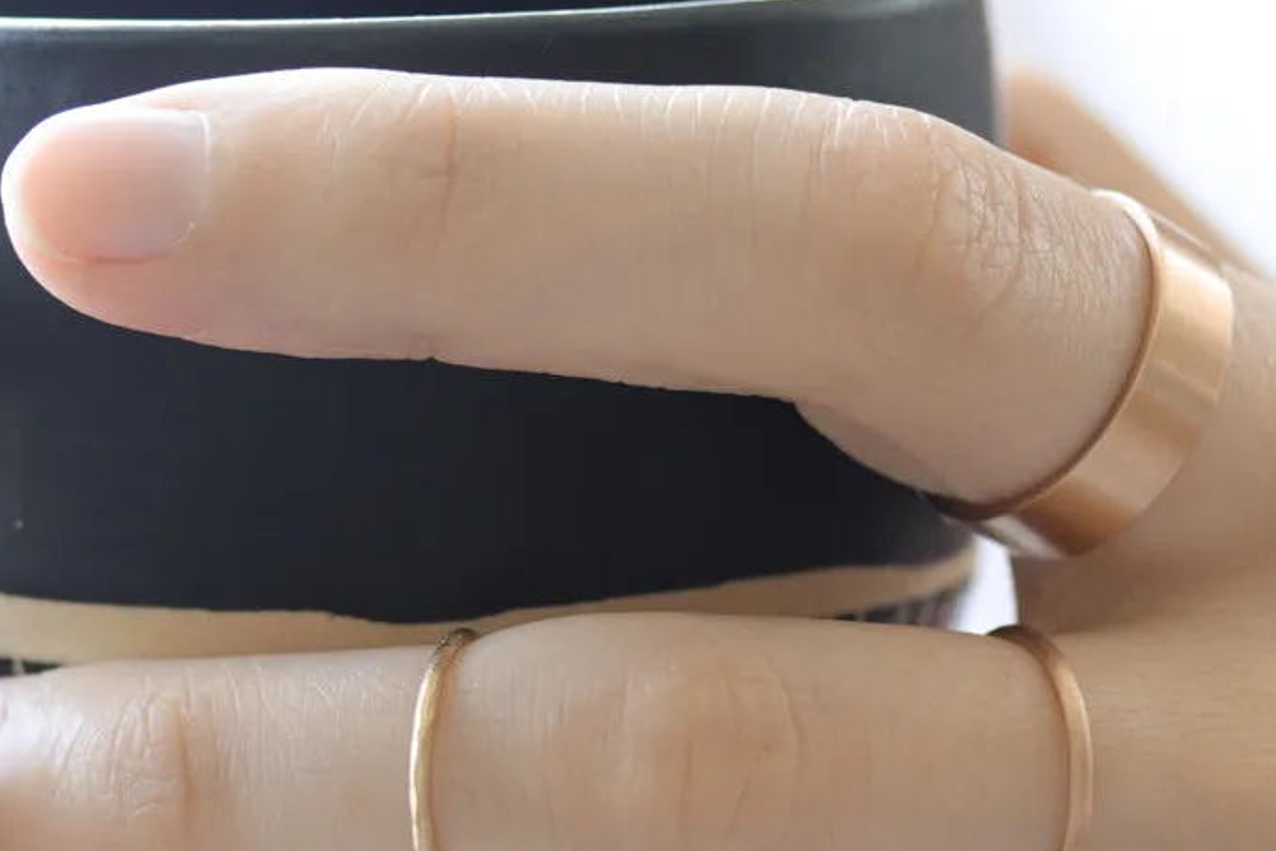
**How far are the black ceramic mug seen at (277, 460) and pixel (1163, 803) from each other in meters?**
0.060 meters

**Estimate depth: the rose gold ring seen at (1138, 411). Answer in meters.**
0.196 meters

**Tell me the distance between the camera and the black ceramic mug. Answer in meters.**
0.186 meters

**At what distance from the camera does pixel (150, 262) appear in meters?**
0.178 meters

**Depth estimate for pixel (1163, 803), please. Answer in meters.**
0.200 meters

**Depth reading at pixel (476, 247) in meters?**
0.181 meters

